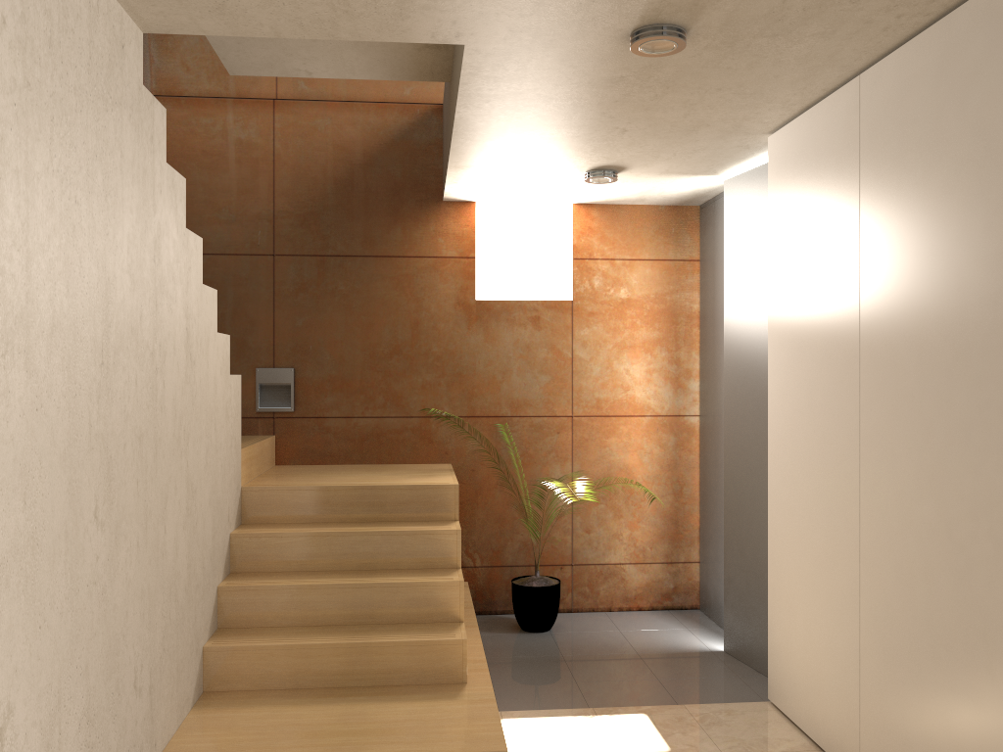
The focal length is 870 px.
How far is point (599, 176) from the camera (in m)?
4.538
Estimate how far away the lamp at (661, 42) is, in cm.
271.2
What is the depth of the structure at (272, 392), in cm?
521.6
